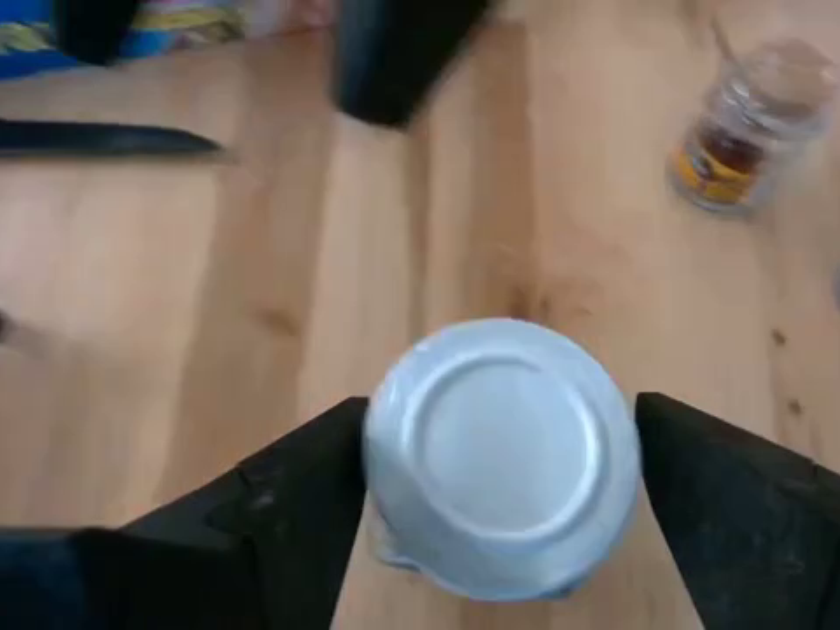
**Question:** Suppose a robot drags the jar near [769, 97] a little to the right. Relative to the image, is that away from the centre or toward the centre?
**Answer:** away from the centre

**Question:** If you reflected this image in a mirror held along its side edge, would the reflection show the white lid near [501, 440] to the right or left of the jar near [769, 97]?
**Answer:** right

